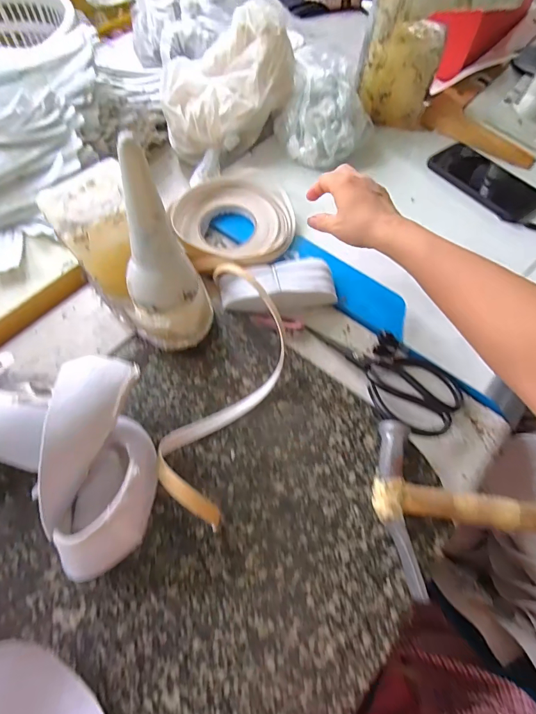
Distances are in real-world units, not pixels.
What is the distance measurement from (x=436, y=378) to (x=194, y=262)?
1.023ft

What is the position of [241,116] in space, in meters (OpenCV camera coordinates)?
(-0.038, -0.352, 0.540)

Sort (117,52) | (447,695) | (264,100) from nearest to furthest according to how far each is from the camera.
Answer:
(447,695)
(264,100)
(117,52)

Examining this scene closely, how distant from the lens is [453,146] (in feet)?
1.924

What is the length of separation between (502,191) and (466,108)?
18.4 centimetres

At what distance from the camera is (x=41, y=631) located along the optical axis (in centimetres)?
29.8

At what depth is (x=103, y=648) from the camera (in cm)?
29.4

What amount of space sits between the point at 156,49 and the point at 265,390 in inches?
29.78

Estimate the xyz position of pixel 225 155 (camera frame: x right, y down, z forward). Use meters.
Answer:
(-0.069, -0.330, 0.603)

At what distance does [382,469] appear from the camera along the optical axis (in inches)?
13.06

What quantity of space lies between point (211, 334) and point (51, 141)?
0.359 m

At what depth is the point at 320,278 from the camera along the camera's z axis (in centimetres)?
44.8

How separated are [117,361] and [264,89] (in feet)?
1.549

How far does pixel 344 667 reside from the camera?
0.936 feet

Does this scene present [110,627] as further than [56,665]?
Yes

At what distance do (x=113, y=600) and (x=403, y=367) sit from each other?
35.7 cm

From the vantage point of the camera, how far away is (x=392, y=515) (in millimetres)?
313

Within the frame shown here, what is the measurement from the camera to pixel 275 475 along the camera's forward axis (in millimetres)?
354

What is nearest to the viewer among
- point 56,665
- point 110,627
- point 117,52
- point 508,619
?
point 56,665

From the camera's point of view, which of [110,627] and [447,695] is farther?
[447,695]

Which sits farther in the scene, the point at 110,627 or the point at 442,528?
the point at 442,528

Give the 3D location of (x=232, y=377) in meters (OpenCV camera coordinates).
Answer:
(-0.038, 0.022, 0.402)

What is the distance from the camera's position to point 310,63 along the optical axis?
53.5cm
